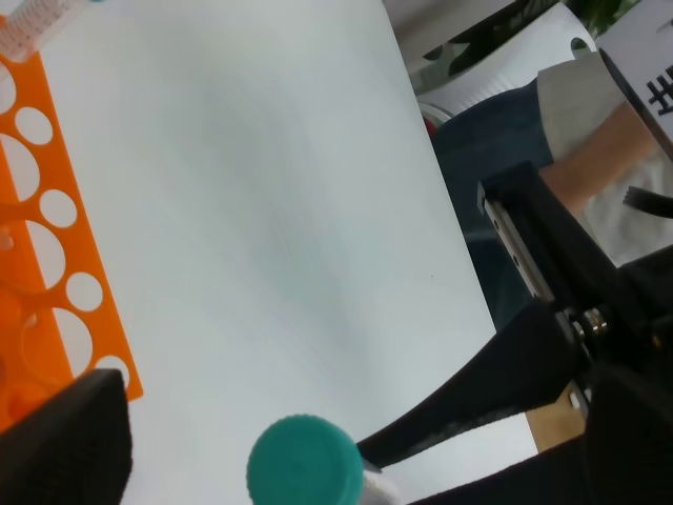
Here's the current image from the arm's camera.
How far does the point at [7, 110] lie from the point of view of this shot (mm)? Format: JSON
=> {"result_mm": 252}
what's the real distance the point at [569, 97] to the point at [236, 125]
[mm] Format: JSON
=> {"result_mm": 402}
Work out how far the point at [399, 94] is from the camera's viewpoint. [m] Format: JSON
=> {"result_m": 0.629}
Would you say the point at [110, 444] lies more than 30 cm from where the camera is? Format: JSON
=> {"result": false}
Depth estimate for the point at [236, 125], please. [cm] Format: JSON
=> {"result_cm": 42.7}
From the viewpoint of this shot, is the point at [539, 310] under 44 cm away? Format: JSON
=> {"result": true}
